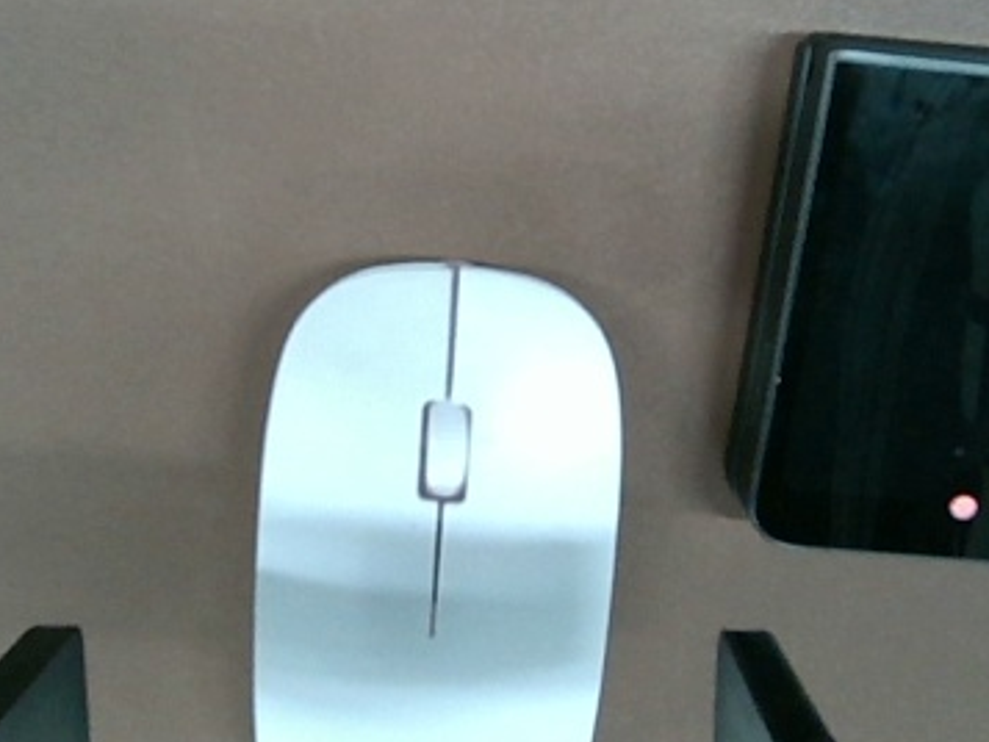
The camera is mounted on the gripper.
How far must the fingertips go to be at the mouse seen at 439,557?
0.9 in.
